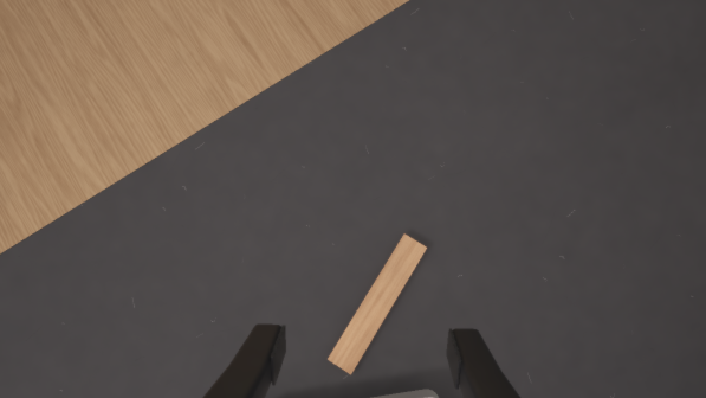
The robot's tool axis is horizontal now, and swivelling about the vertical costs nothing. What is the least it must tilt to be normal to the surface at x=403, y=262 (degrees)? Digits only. 90
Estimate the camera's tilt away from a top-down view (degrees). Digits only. 12
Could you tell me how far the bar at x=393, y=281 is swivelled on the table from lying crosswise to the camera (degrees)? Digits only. 58
